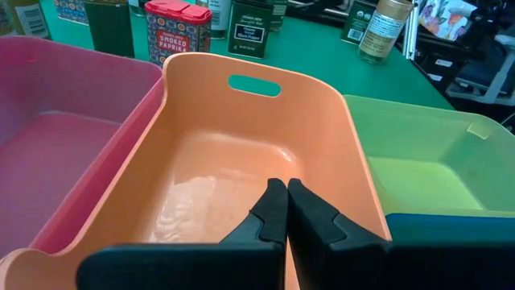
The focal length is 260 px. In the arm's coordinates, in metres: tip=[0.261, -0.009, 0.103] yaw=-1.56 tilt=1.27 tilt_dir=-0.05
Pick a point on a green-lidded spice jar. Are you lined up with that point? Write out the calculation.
Green-lidded spice jar: at (251, 13)
Spot straight below the gripper: (251, 285)
Error right in the image ≈ -0.023 m
Error up in the image ≈ 0.346 m
Image right, in the arm's axes = (cos(yaw), sin(yaw)) = (cos(-1.56), sin(-1.56)) = (0.011, -1.000)
Image up, in the arm's axes = (-sin(yaw), cos(yaw)) = (1.000, 0.011)
Move = error right × image right + error up × image up = -0.023 × (0.011, -1.000) + 0.346 × (1.000, 0.011) = (0.346, 0.027) m
Target = tip + move = (0.261, -0.009) + (0.346, 0.027) = (0.607, 0.018) m
Length of the move = √(0.346² + 0.027²) = 0.347 m
Lined up (within 0.02 m)? 0.347 ≥ 0.02, so no
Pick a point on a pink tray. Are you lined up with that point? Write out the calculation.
Pink tray: at (81, 95)
Spot straight below the gripper: (251, 285)
Error right in the image ≈ -0.158 m
Error up in the image ≈ 0.129 m
Image right, in the arm's axes = (cos(yaw), sin(yaw)) = (cos(-1.56), sin(-1.56)) = (0.011, -1.000)
Image up, in the arm's axes = (-sin(yaw), cos(yaw)) = (1.000, 0.011)
Move = error right × image right + error up × image up = -0.158 × (0.011, -1.000) + 0.129 × (1.000, 0.011) = (0.127, 0.159) m
Target = tip + move = (0.261, -0.009) + (0.127, 0.159) = (0.388, 0.150) m
Length of the move = √(0.127² + 0.159²) = 0.203 m
Lined up (within 0.02 m)? 0.203 ≥ 0.02, so no
